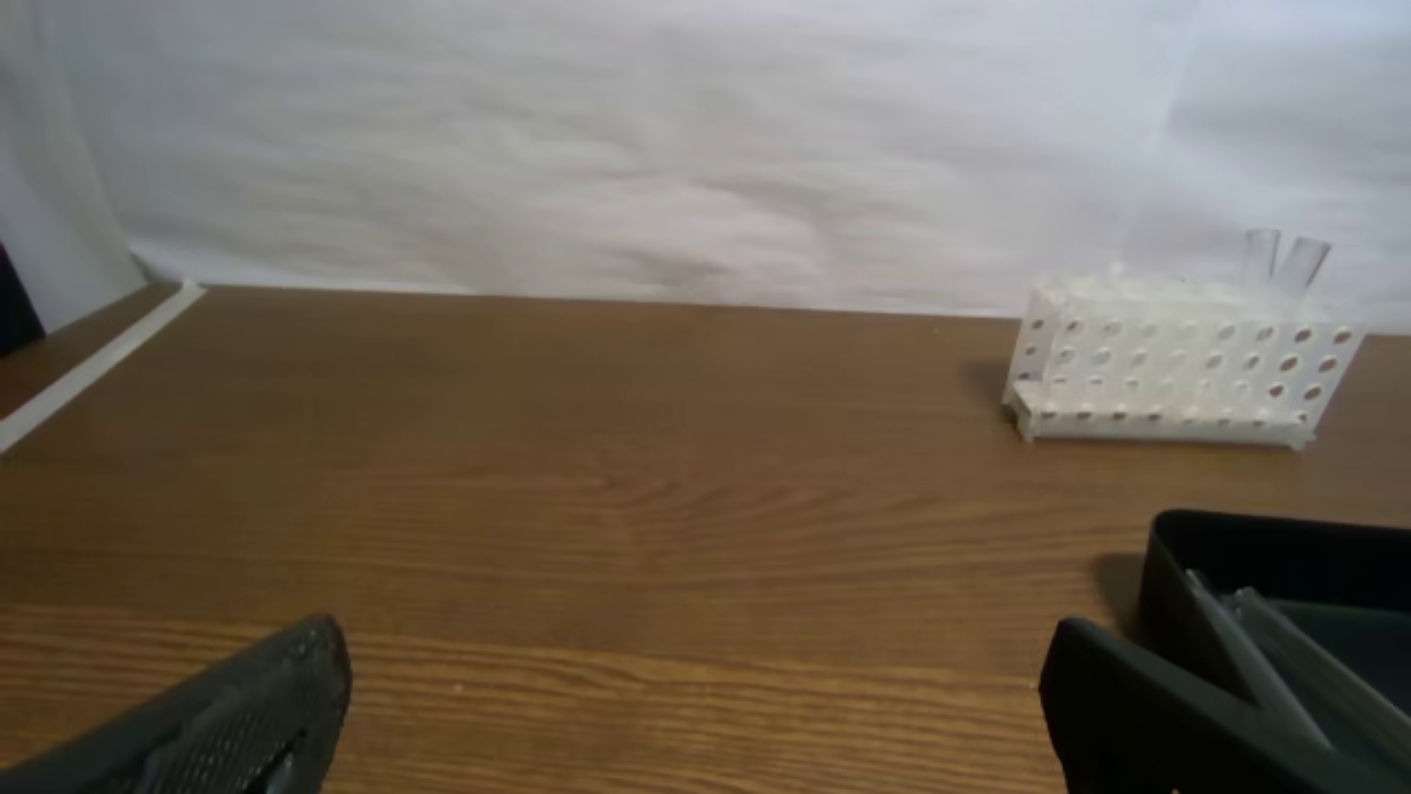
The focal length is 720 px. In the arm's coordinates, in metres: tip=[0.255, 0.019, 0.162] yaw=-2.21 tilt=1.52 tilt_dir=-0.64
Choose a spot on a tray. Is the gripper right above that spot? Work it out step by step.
Tray: pixel (1235, 550)
Going straight down, the gripper lands: below the picture
Offset right in the picture ≈ 0.249 m
Offset up in the picture ≈ 0.193 m
Picture right, in the arm's axes = (cos(yaw), sin(yaw)) = (cos(-2.21), sin(-2.21)) = (-0.597, -0.803)
Picture up, in the arm's axes = (-sin(yaw), cos(yaw)) = (0.803, -0.597)
Move = offset right × picture right + offset up × picture up = 0.249 × (-0.597, -0.803) + 0.193 × (0.803, -0.597) = (0.006, -0.315) m
Target = tip + move = (0.255, 0.019) + (0.006, -0.315) = (0.261, -0.296) m
Length of the move = √(0.006² + (-0.315)²) = 0.315 m
Lined up (within 0.02 m)? 0.315 ≥ 0.02, so no
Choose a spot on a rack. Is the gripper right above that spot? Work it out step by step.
Rack: pixel (1182, 351)
Going straight down, the gripper lands: below the picture
Offset right in the picture ≈ 0.287 m
Offset up in the picture ≈ 0.327 m
Picture right, in the arm's axes = (cos(yaw), sin(yaw)) = (cos(-2.21), sin(-2.21)) = (-0.597, -0.803)
Picture up, in the arm's axes = (-sin(yaw), cos(yaw)) = (0.803, -0.597)
Move = offset right × picture right + offset up × picture up = 0.287 × (-0.597, -0.803) + 0.327 × (0.803, -0.597) = (0.091, -0.426) m
Target = tip + move = (0.255, 0.019) + (0.091, -0.426) = (0.346, -0.407) m
Length of the move = √(0.091² + (-0.426)²) = 0.436 m
Lined up (within 0.02 m)? 0.436 ≥ 0.02, so no
